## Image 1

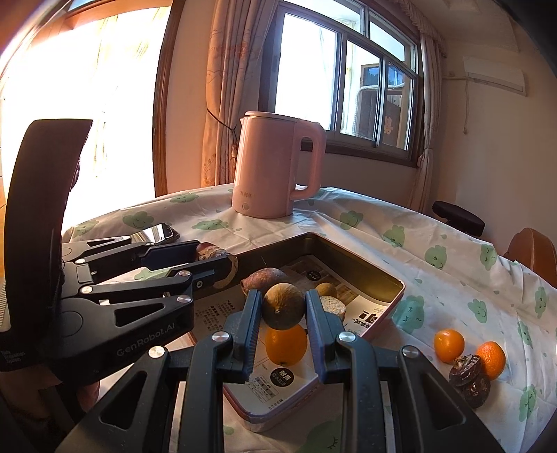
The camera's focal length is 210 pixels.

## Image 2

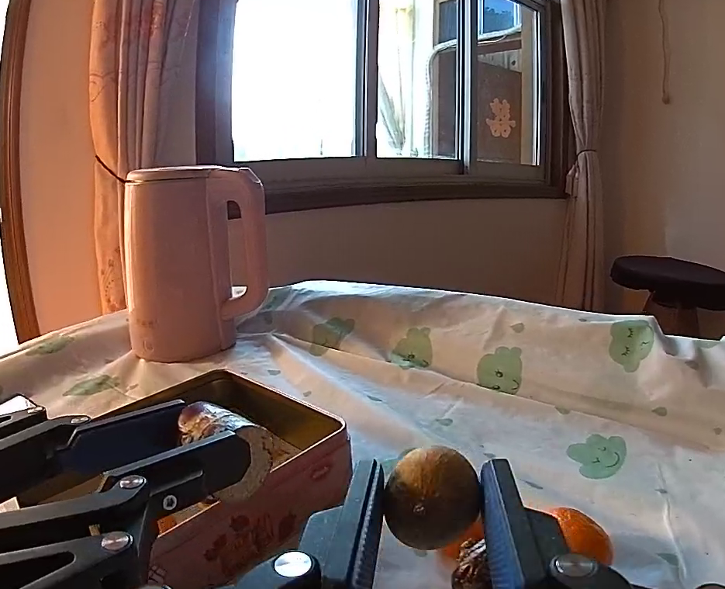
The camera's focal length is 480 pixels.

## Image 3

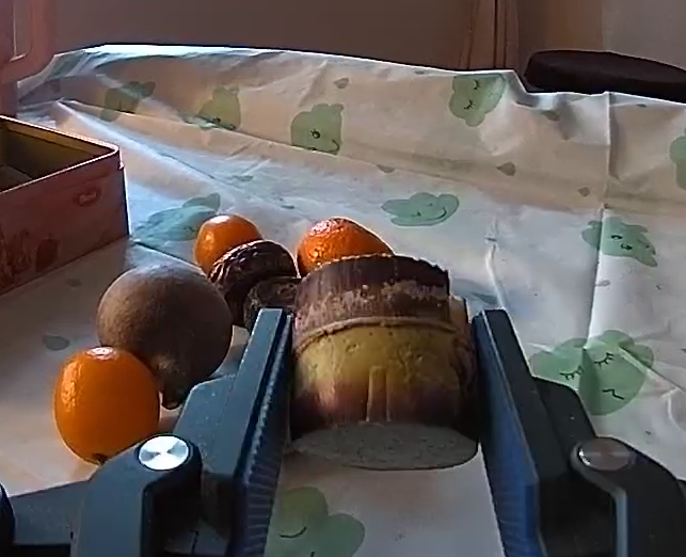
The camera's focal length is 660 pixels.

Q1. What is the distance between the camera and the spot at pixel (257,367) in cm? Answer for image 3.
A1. 10.4 centimeters

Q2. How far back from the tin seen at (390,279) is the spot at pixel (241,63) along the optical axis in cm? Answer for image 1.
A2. 51.5 centimeters

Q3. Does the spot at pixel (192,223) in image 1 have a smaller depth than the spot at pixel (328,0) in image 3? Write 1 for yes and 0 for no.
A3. 1

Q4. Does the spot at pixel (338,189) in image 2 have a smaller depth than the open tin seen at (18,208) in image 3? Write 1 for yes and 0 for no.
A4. 0

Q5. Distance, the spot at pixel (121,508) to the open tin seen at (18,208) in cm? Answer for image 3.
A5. 25.9 centimeters

